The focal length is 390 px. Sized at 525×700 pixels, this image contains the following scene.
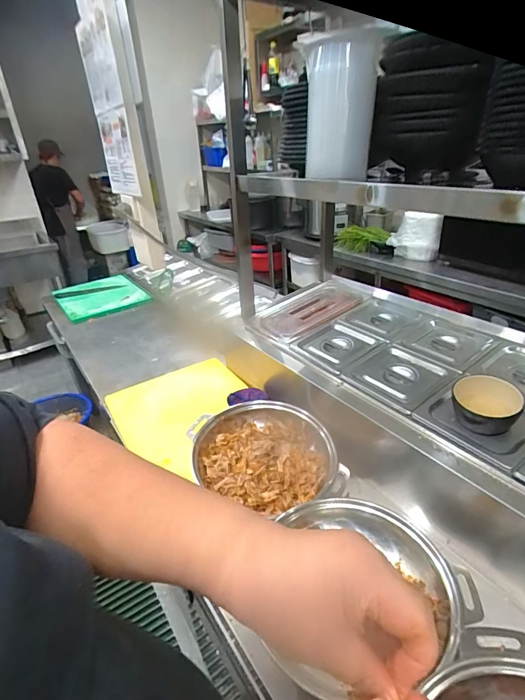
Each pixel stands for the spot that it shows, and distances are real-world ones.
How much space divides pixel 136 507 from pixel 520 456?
1.915 ft

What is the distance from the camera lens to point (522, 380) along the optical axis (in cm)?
77.4

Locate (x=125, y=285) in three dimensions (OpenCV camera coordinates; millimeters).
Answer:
(-725, -339, 2037)

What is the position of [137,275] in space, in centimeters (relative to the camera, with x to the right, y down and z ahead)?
(-68.8, -40.6, 211.3)

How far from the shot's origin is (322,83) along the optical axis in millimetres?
675

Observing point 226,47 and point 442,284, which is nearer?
point 226,47

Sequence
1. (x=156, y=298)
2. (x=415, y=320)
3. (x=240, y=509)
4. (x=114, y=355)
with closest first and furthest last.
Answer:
1. (x=240, y=509)
2. (x=415, y=320)
3. (x=114, y=355)
4. (x=156, y=298)

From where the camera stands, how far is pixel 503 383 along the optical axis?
0.661 m

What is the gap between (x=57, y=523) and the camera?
28.5cm

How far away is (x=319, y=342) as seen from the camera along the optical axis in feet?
3.186

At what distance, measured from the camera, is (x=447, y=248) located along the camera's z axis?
7.043ft

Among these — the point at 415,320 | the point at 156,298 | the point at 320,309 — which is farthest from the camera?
the point at 156,298

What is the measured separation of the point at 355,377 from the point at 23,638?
72.7 cm

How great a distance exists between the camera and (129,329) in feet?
5.126

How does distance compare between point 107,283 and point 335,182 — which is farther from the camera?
point 107,283

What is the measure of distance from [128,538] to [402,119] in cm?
80.0

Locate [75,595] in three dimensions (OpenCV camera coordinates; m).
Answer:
(-0.100, 0.131, 0.206)

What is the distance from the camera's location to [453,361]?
2.727 ft

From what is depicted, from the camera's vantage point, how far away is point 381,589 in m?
0.235

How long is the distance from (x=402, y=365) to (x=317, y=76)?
57.8 cm

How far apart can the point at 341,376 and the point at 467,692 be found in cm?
51.7

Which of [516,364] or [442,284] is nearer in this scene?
[516,364]

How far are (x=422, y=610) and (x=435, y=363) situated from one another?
672 mm
